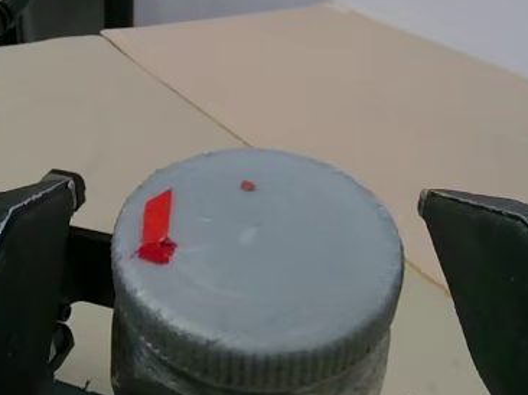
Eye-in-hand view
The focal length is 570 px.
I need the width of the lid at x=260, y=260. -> 43 millimeters
